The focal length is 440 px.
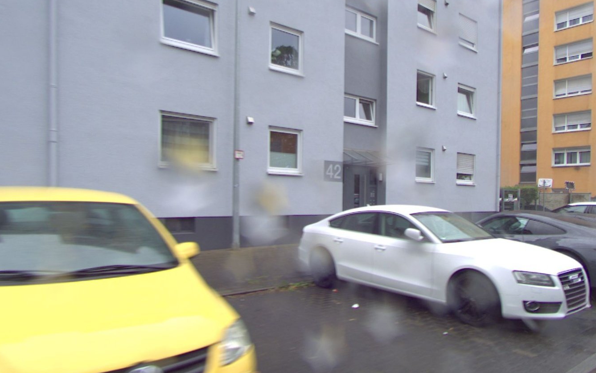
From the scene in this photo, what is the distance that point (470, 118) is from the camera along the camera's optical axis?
1842 cm

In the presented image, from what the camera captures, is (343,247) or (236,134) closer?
(343,247)

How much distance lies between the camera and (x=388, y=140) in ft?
49.6

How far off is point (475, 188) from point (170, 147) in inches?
524

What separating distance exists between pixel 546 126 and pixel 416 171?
2749 centimetres

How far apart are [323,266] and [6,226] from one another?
4.83 meters

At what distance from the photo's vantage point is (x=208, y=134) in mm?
11076

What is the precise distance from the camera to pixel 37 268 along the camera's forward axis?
13.4ft

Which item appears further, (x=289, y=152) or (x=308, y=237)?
(x=289, y=152)

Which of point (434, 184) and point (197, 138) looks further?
point (434, 184)

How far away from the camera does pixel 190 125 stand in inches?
428

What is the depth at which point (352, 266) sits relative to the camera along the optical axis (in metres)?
6.92

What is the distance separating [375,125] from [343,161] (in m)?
2.18

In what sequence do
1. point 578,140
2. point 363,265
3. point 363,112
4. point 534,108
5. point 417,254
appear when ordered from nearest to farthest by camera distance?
point 417,254 → point 363,265 → point 363,112 → point 578,140 → point 534,108

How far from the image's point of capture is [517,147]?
129ft

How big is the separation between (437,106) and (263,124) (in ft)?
26.6

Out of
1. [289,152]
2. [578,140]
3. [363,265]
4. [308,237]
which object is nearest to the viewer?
[363,265]

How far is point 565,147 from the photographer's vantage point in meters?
36.4

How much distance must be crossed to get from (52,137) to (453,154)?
46.4 ft

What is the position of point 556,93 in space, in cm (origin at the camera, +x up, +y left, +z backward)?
(746, -2172, -3693)

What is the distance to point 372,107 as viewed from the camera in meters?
15.4

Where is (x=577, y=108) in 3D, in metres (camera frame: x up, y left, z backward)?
(6.10, -22.61, -35.63)

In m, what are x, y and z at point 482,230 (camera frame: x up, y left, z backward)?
(-0.65, -2.87, -6.78)
